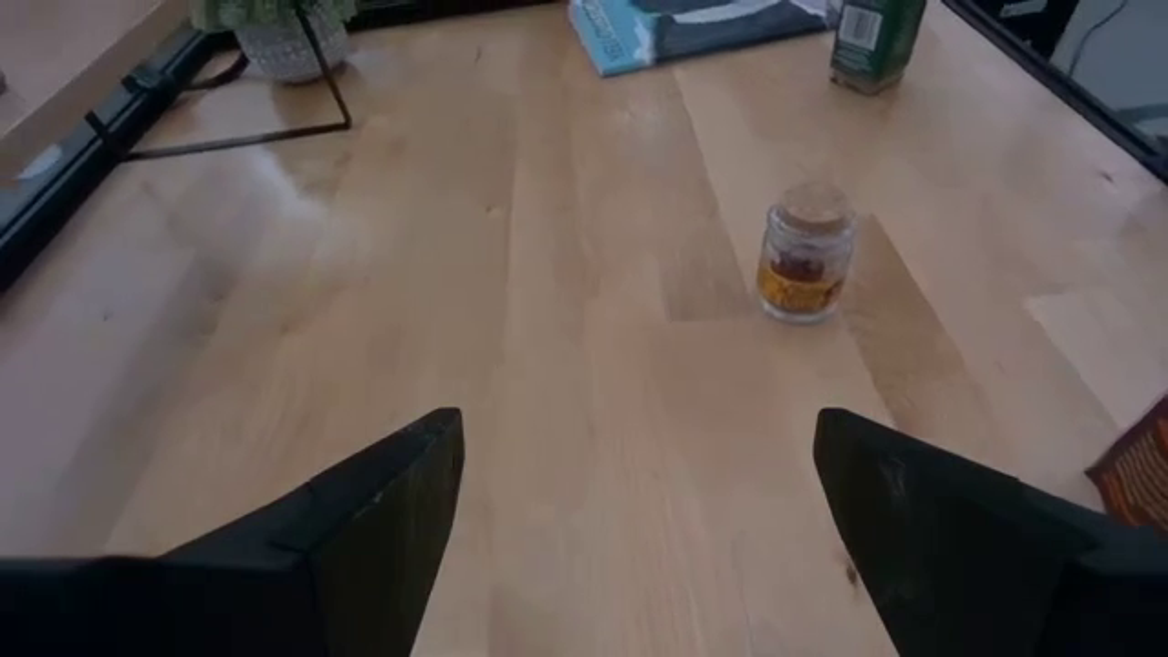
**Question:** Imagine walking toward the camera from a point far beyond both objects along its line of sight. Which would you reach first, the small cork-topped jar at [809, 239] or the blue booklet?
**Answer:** The blue booklet

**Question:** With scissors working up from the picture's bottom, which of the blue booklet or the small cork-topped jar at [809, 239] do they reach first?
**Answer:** The small cork-topped jar

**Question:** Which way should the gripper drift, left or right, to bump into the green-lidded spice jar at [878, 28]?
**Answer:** Right

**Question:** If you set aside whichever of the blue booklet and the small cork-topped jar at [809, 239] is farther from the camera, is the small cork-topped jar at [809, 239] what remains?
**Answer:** Yes

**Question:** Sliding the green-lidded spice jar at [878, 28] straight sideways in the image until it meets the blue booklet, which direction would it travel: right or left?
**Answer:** Left

